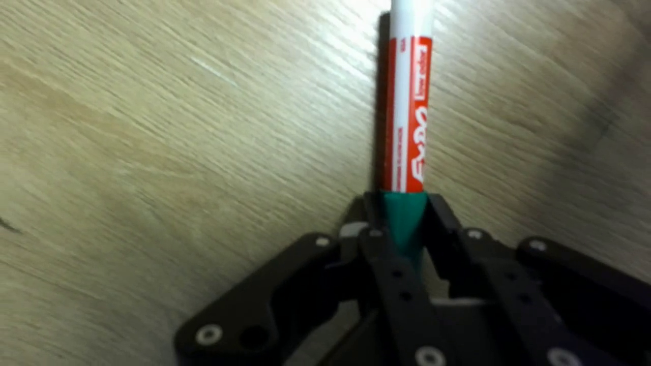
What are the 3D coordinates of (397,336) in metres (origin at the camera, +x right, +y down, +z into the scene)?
(0.014, 0.030, 0.074)

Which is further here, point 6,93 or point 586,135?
point 586,135

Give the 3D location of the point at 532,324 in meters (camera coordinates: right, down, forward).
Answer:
(0.043, 0.030, 0.078)

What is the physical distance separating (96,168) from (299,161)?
9.3 cm

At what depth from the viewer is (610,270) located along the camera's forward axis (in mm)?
108

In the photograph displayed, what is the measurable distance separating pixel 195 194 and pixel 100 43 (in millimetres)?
78

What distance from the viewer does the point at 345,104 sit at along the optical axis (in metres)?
0.179

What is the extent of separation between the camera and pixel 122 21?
165 mm

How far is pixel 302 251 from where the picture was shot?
11.5cm

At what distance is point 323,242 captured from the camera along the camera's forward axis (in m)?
0.119

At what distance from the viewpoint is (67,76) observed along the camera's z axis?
167mm

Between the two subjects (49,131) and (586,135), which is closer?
(49,131)

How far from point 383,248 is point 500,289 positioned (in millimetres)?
37

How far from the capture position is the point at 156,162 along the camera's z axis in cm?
17.4

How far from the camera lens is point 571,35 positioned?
0.597 feet

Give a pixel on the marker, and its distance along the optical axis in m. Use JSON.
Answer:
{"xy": [407, 111], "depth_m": 0.158}

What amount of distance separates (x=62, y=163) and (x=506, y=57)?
214 millimetres
